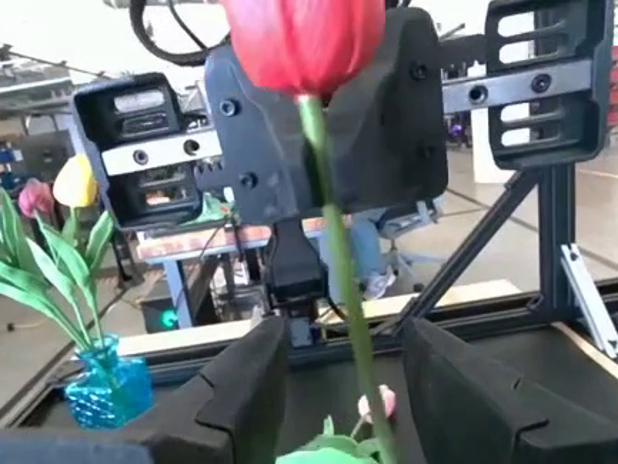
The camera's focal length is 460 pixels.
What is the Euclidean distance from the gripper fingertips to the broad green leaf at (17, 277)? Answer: 42.2 cm.
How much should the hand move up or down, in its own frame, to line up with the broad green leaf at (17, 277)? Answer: 10.4 cm down.
